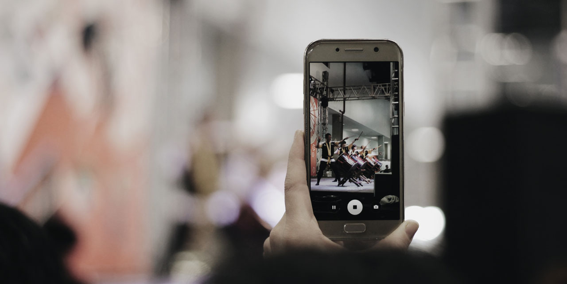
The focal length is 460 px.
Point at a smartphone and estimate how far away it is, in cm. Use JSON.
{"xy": [355, 136], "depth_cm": 34.2}
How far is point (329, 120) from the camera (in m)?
0.340
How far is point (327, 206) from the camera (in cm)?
32.9
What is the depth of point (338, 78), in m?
0.337
